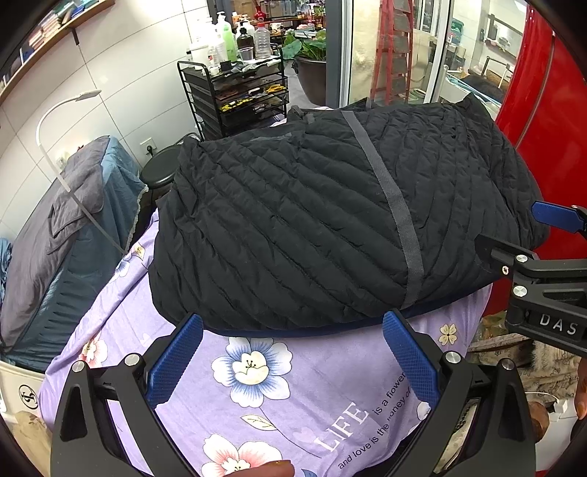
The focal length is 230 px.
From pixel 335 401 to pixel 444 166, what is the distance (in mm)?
365

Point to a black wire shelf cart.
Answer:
(239, 95)

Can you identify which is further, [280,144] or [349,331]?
[349,331]

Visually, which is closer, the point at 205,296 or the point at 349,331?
the point at 205,296

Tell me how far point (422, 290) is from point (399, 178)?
0.108m

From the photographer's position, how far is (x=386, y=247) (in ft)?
0.599

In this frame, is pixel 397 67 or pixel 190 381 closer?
pixel 190 381

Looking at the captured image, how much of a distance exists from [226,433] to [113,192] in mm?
911

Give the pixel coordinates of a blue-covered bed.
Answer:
(55,239)

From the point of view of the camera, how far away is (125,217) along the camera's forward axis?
79.6 centimetres

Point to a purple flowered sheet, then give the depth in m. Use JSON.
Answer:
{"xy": [257, 404], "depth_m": 0.312}

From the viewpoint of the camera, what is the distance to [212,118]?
0.857m

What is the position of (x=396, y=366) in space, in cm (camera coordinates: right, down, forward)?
(17.5, 20.2, 31.4)

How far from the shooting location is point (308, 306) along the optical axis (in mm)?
195

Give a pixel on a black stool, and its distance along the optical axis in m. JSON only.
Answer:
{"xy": [161, 173], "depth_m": 0.954}

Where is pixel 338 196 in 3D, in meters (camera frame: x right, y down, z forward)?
(0.043, -0.047, 0.204)

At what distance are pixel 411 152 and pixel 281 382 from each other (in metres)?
0.377

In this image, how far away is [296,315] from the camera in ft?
0.644

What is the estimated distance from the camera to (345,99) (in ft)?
5.225

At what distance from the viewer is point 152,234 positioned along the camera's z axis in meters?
0.474

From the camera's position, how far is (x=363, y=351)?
1.100 feet
